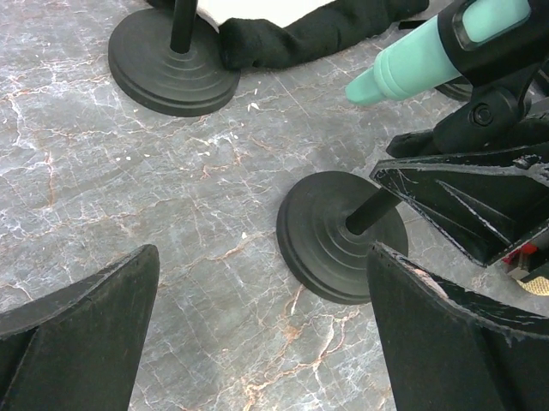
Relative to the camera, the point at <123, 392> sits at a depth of 0.110 meters.
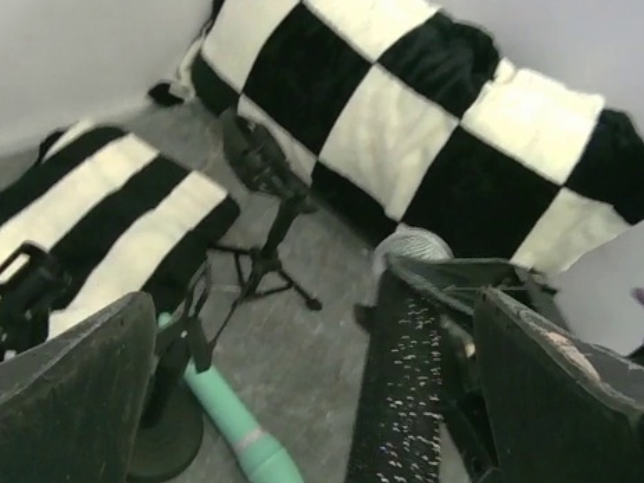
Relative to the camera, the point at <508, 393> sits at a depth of 0.116 meters.
